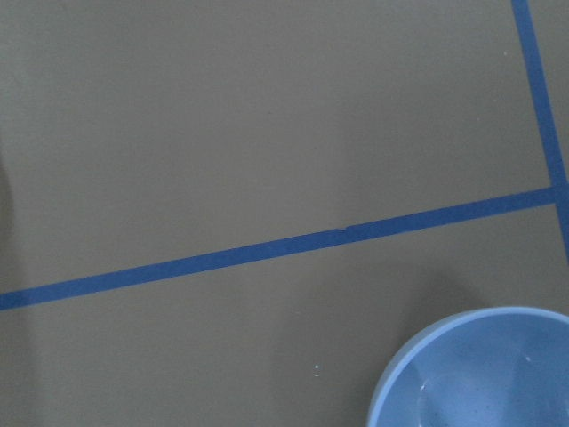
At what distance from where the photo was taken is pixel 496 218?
25.4 cm

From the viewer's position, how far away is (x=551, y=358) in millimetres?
233

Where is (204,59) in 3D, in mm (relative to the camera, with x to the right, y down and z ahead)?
(-51, -99, 263)

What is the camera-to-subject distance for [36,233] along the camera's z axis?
0.847 feet

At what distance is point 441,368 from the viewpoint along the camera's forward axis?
0.810ft

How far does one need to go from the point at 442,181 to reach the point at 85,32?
24.6 centimetres

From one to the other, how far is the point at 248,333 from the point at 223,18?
0.654ft

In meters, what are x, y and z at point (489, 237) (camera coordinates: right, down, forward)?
(0.126, 0.014, 0.254)

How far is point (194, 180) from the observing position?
0.258 m

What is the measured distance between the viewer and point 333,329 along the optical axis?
0.828 ft

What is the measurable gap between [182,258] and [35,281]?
9.3 centimetres

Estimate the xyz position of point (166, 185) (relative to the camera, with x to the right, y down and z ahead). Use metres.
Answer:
(-0.074, -0.019, 0.259)

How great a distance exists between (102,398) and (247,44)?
23.8 cm

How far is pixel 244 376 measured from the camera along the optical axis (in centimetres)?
25.2

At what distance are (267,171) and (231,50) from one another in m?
0.081

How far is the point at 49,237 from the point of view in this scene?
0.846ft

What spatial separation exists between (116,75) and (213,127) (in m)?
0.072

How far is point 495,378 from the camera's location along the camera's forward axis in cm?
24.5
